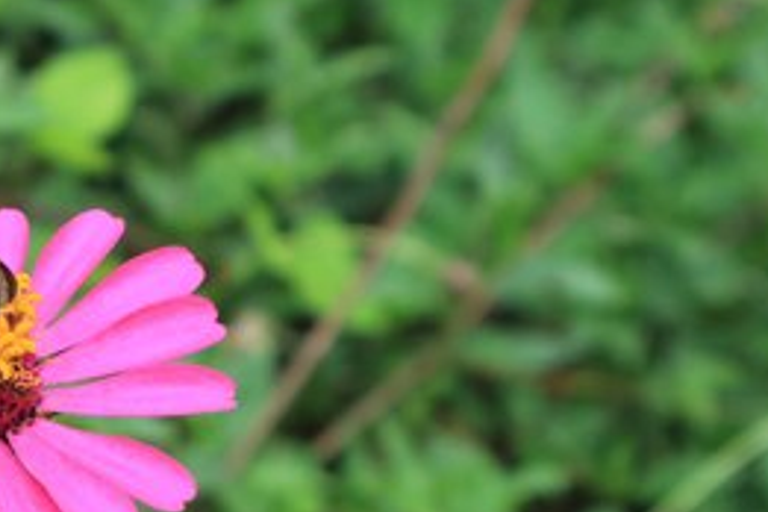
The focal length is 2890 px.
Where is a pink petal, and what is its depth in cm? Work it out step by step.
Location: (139, 342)
Endpoints: (42, 375), (213, 316)
Span in pixels = √((213 − 42)² + (375 − 316)²) = 181 px
True span ≈ 1.9 cm
Distance = focal length × true span / span in pixels = 2890 × 1.9 / 181 = 30.3 cm
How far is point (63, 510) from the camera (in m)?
0.29
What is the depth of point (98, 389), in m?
0.31
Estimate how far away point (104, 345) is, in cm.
30.9
